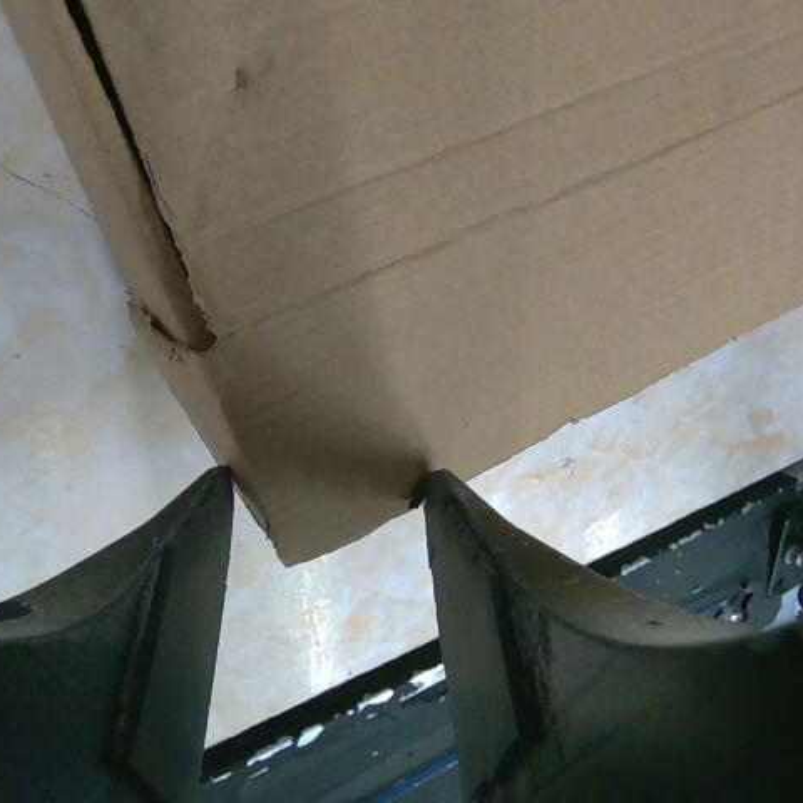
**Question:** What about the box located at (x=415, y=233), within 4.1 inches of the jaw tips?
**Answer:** yes

